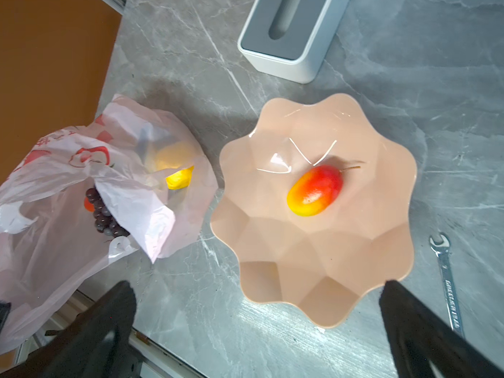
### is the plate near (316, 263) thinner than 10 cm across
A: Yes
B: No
B

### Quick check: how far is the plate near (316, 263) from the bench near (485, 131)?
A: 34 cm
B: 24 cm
B

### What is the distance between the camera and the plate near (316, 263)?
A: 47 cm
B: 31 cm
B

